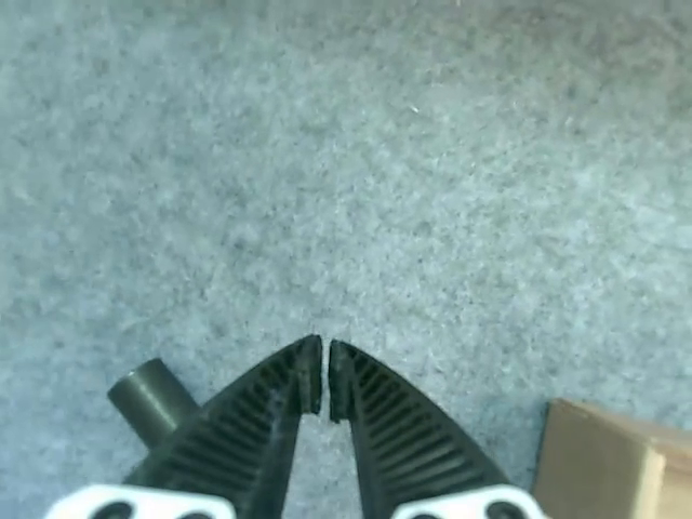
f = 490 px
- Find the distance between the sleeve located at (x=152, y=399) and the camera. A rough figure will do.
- About 14 cm.
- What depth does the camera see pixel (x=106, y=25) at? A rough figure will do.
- About 17 cm.
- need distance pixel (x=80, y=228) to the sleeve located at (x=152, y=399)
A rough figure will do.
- About 6 cm.
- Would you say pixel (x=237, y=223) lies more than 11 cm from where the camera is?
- Yes.
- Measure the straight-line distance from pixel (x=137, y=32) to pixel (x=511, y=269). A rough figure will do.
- About 15 cm.
